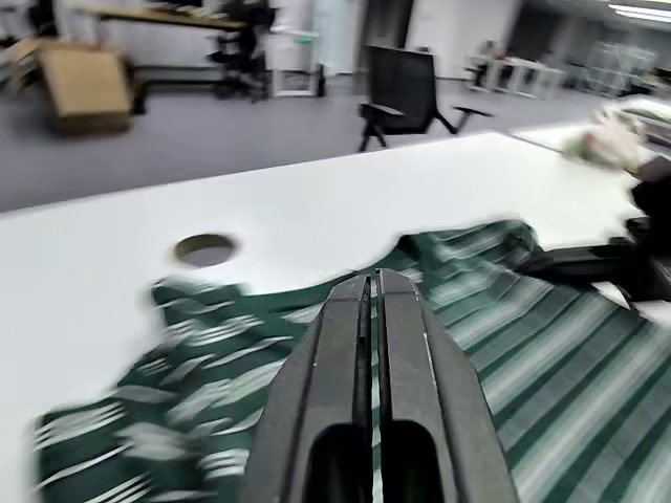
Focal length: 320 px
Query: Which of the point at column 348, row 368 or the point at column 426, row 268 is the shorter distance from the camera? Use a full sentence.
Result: Comparing the point at column 348, row 368 with the point at column 426, row 268, the nearer to the camera is the point at column 348, row 368.
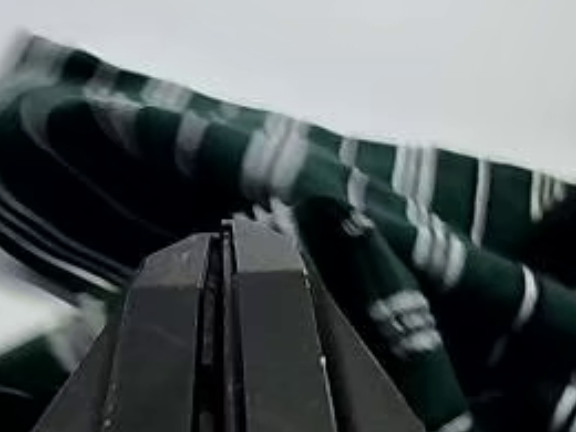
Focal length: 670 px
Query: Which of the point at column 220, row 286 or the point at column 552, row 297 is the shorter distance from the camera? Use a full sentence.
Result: Comparing the point at column 220, row 286 with the point at column 552, row 297, the nearer to the camera is the point at column 220, row 286.
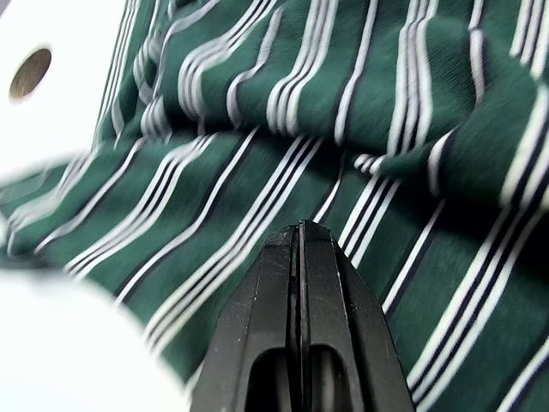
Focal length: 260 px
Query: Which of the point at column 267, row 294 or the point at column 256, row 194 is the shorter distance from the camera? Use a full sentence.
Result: Comparing the point at column 267, row 294 with the point at column 256, row 194, the nearer to the camera is the point at column 267, row 294.
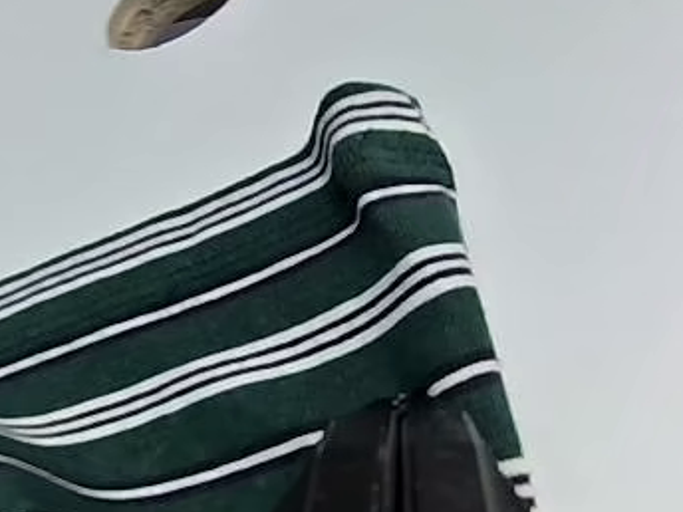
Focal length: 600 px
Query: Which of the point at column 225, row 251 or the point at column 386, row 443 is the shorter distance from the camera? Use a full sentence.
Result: Comparing the point at column 225, row 251 with the point at column 386, row 443, the nearer to the camera is the point at column 386, row 443.
